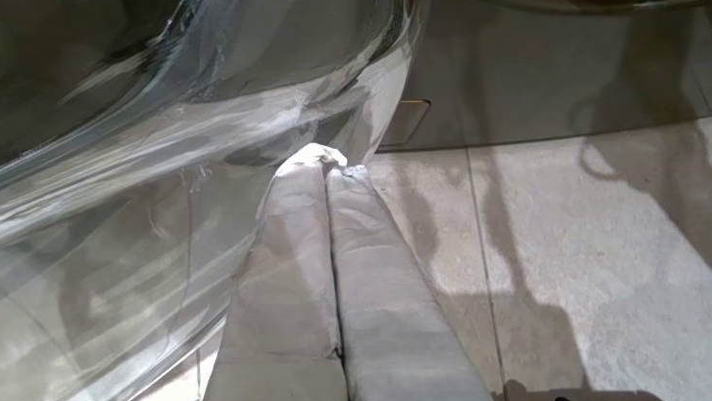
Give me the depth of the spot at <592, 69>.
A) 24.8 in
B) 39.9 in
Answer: A)
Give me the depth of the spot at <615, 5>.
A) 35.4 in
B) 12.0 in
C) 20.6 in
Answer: C)
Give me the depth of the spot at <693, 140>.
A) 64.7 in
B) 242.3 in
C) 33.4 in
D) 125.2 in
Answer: C)
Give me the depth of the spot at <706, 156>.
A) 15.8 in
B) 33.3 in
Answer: B)
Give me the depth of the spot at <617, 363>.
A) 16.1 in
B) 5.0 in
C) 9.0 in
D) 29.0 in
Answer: D)
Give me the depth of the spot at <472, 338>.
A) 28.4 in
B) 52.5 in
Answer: A)
